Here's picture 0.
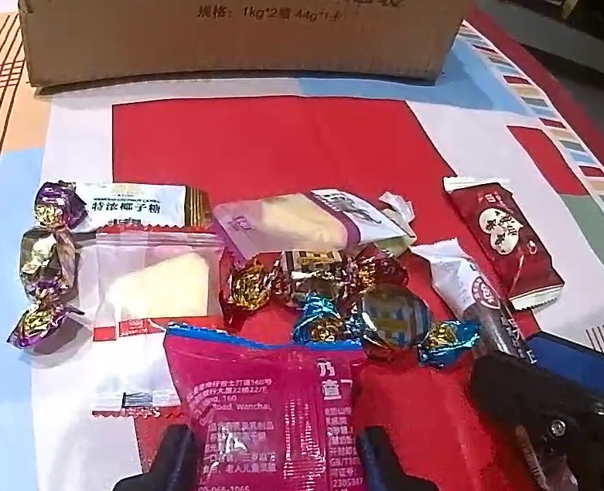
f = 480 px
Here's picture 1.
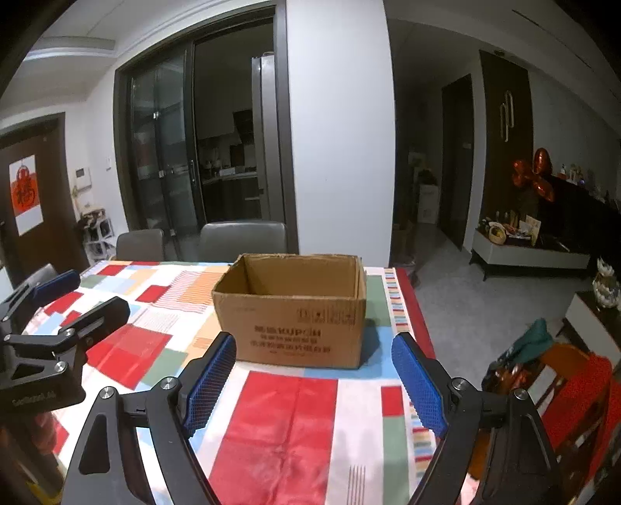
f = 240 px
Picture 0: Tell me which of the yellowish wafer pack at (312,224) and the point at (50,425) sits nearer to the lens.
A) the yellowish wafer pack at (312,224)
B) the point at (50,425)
B
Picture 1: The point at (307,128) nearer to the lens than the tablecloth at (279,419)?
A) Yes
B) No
B
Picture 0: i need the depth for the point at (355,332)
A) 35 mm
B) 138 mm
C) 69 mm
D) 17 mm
B
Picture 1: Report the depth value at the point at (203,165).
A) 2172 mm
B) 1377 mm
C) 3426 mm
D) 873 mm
C
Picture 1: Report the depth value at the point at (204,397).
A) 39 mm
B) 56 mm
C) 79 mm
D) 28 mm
C
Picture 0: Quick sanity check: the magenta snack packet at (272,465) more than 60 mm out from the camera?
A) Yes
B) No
A
